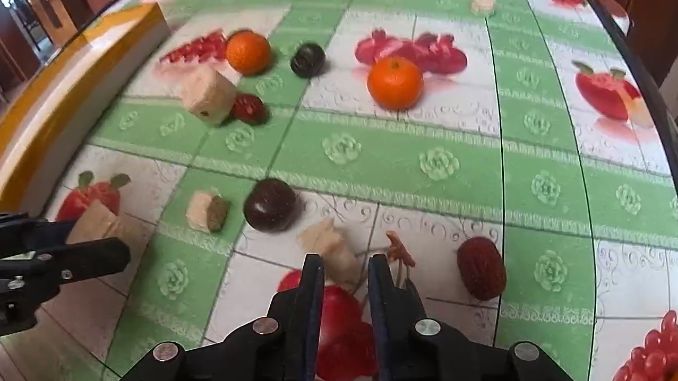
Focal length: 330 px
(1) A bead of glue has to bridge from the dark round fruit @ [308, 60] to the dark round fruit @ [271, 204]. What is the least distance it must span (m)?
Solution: 0.097 metres
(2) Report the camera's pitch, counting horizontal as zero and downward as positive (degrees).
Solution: 58°
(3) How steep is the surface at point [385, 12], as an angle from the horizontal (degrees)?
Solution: 0°
